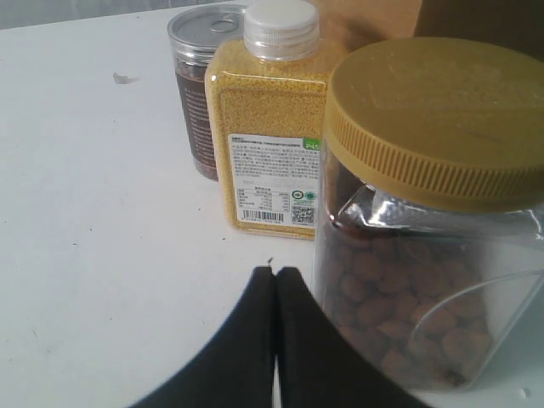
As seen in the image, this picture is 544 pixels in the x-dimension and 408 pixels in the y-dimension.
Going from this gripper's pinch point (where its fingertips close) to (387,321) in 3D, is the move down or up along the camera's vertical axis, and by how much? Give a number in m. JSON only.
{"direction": "down", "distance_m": 0.028}

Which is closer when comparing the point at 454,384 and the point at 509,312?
the point at 509,312

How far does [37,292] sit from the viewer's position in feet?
0.91

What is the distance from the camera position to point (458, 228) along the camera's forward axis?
0.14 m

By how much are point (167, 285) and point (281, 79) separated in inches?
6.09

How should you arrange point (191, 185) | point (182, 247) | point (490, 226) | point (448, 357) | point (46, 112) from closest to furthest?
1. point (490, 226)
2. point (448, 357)
3. point (182, 247)
4. point (191, 185)
5. point (46, 112)

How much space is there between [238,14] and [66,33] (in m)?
0.40

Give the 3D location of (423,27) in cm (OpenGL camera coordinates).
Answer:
(8.3, 8.5, -22.9)

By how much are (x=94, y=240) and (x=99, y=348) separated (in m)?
0.09

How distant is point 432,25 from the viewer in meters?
0.23

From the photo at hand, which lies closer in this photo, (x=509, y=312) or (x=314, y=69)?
(x=509, y=312)

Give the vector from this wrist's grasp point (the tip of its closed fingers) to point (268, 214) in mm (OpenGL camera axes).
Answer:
(-3, 12, -168)

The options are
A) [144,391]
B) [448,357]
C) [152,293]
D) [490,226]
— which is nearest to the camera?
[490,226]

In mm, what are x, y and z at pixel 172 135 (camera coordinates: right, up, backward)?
(-96, 49, -411)

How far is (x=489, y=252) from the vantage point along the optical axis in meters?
0.15

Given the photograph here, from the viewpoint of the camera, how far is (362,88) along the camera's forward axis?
0.15 m

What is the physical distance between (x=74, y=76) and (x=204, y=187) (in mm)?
272

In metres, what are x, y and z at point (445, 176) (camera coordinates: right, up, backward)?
(0.052, 0.003, -0.124)

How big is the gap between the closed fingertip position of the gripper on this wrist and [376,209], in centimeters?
4.8

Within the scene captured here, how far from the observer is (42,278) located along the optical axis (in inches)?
11.25

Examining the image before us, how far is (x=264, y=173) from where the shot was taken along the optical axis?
26.2 centimetres

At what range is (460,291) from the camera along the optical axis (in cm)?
16.4

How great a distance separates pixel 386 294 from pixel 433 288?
0.060 feet

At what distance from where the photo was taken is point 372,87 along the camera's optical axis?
0.508 ft

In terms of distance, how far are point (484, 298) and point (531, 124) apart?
0.230 feet

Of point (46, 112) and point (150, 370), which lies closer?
point (150, 370)

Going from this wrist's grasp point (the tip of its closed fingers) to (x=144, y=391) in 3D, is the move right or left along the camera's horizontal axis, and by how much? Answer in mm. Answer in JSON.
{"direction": "left", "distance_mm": 70}
